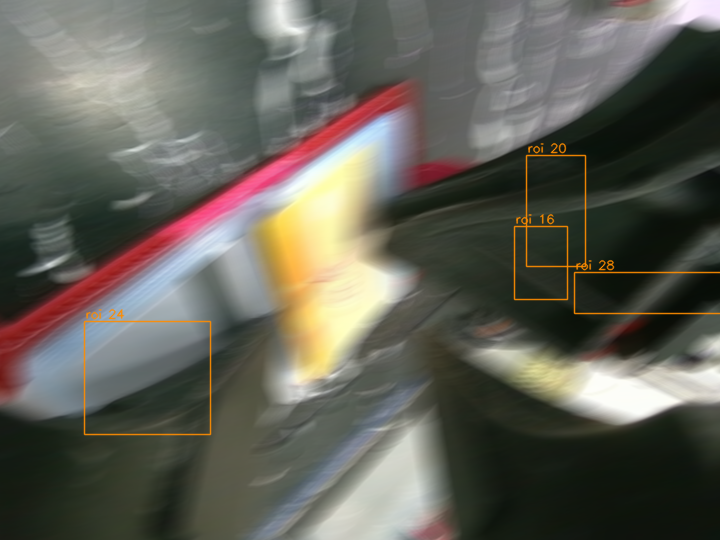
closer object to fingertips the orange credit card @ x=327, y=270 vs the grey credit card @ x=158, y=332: the orange credit card
